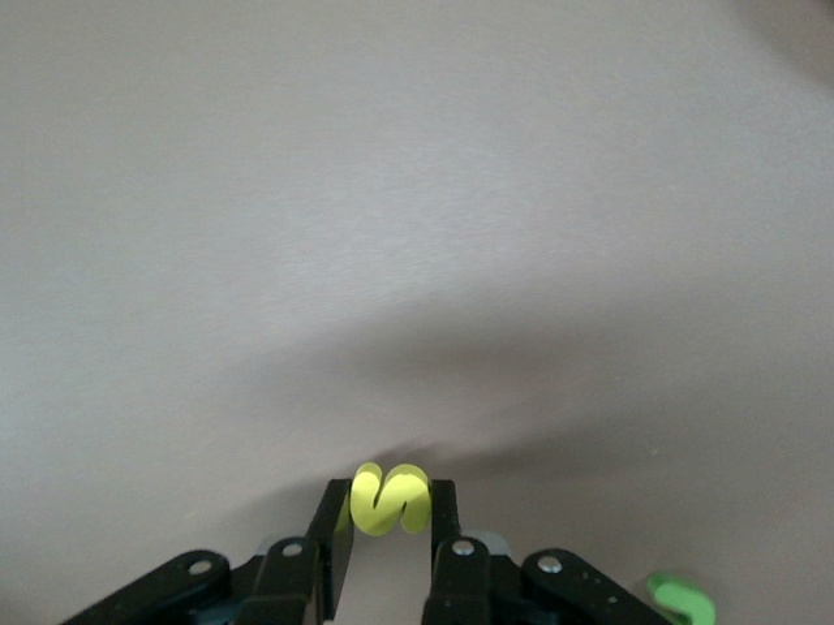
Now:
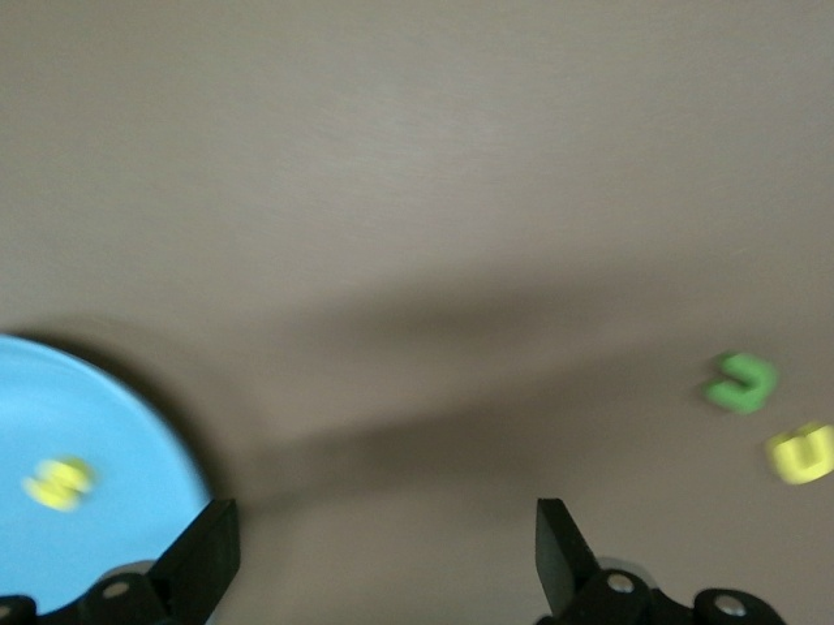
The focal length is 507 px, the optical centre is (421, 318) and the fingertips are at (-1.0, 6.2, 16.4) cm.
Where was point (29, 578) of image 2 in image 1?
out of view
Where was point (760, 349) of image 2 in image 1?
[695, 579]
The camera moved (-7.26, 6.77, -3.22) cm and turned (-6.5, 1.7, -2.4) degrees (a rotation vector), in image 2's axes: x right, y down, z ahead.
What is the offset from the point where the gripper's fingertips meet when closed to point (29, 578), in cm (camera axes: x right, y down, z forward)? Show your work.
Match in image 1: out of view, so can't triangulate
Depth ≈ 25.6 cm
Right of the camera ≈ -20.0 cm
Down from the camera ≈ 13.3 cm
From the fingertips = (right, down, depth) - fingertips = (-20.0, 13.3, 25.6) - (-1.0, 6.2, 16.4) = (-19.0, 7.1, 9.2) cm
Between the fingers? no
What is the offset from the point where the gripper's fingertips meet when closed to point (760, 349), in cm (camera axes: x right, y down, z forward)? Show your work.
Match in image 1: (695, 579)
Lens distortion: small
Corrected for the turn = (695, 579) rotated by (6.5, -1.7, 2.4) degrees = (654, 517)
Parallax in y = 517 - 349 = 168 px
Pixels from centre = 517 - 318 = 199 px
Depth = (focal length * move down - pixels from centre * move ahead) / parallax = (507 * 6.77 - 199 * (-3.22)) / 168 = (3432.39 - (-640.78)) / 168 = 4073.17 / 168 = 24.2 cm
Right of the camera ≈ 16.4 cm
Down from the camera ≈ 1.5 cm
From the fingertips = (right, down, depth) - fingertips = (16.4, 1.5, 24.2) - (-1.0, 6.2, 16.4) = (17.4, -4.7, 7.8) cm
Between the fingers? no
